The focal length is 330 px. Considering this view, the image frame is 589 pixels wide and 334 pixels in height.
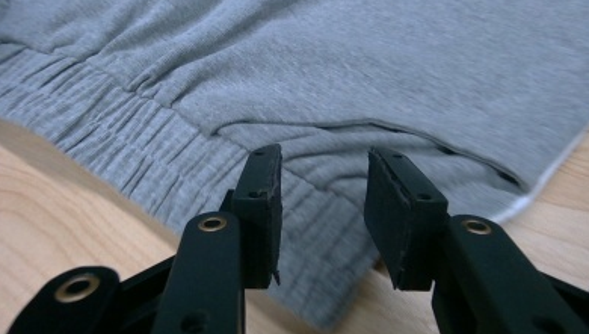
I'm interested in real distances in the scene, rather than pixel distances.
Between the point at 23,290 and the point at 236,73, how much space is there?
121mm

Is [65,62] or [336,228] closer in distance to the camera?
[336,228]

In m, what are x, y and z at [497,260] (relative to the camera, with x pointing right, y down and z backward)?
(0.038, 0.017, -0.060)

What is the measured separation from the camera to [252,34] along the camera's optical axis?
0.17 metres

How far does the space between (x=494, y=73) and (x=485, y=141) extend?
0.04m

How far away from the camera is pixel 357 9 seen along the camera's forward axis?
0.17 metres

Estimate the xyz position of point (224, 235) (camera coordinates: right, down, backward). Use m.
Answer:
(-0.014, 0.014, -0.066)

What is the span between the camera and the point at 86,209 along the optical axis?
0.457 ft

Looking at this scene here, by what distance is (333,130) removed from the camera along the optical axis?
12.8 cm

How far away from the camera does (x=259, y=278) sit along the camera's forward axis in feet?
0.26

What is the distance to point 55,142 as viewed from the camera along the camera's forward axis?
0.15 meters

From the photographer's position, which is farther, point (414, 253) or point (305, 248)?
point (305, 248)

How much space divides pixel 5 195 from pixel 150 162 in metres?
0.07

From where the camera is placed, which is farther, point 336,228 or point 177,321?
point 336,228

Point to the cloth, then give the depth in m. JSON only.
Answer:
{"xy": [402, 56], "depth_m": 0.146}

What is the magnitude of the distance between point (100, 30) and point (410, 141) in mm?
177

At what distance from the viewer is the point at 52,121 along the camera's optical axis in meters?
0.15

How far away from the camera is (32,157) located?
15.5 centimetres
